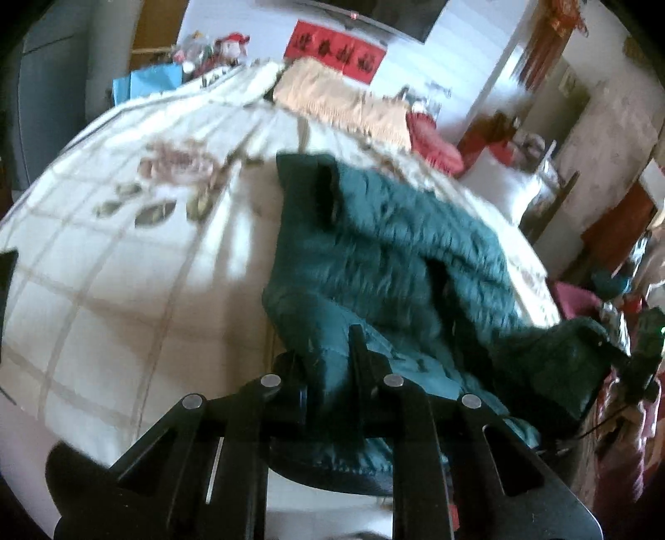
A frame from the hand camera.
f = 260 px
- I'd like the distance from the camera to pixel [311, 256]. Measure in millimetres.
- 282 mm
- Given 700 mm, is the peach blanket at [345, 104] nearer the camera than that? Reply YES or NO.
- NO
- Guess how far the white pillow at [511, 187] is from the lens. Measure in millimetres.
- 907 mm
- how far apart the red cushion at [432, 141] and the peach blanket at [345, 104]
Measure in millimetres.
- 452 mm
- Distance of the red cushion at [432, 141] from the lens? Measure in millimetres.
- 1043 mm
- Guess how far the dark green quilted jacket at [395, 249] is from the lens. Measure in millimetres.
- 342 mm
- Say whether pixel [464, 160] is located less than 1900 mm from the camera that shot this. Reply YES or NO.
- YES
